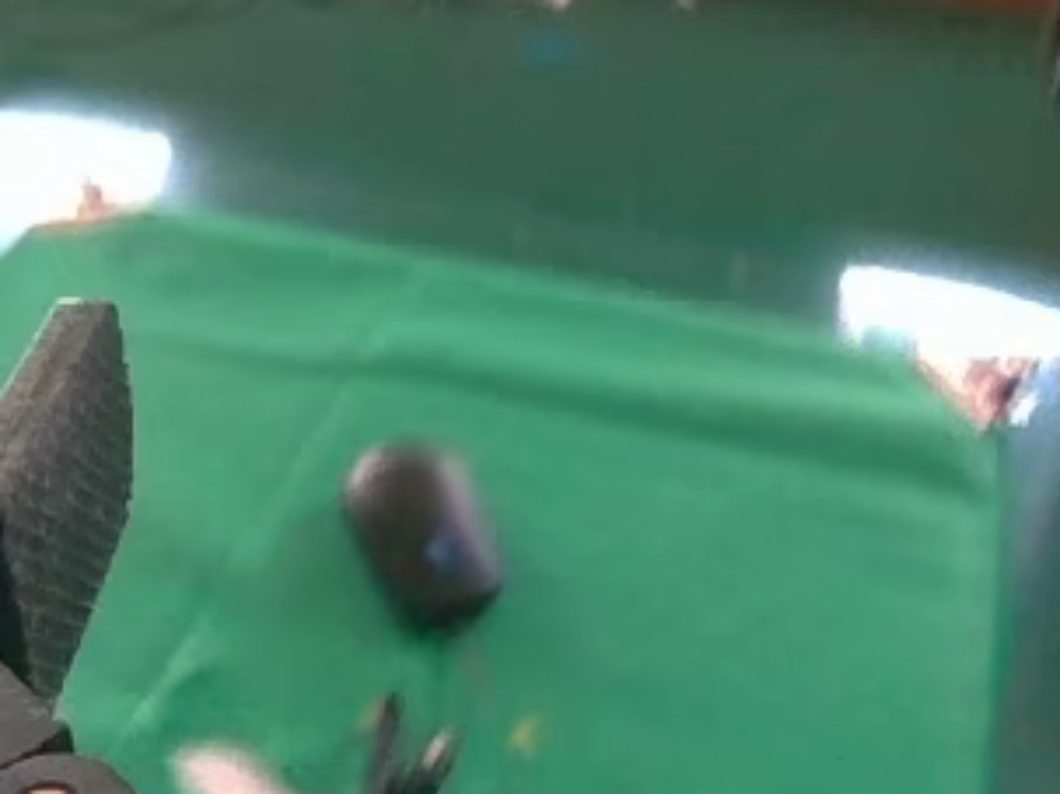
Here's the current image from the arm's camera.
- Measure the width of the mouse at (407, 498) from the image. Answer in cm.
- 5.9 centimetres.
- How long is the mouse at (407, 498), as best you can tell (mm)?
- 96 millimetres.
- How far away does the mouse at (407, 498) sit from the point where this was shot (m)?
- 0.727 metres.
